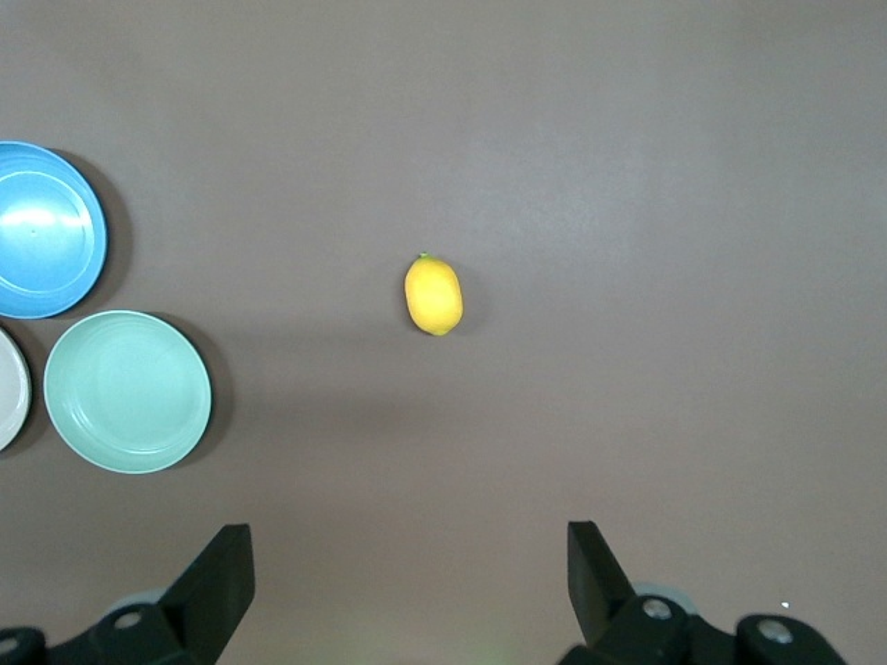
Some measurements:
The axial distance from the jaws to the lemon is 41.8 centimetres.
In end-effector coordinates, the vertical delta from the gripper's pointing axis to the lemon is 5.9 centimetres up.
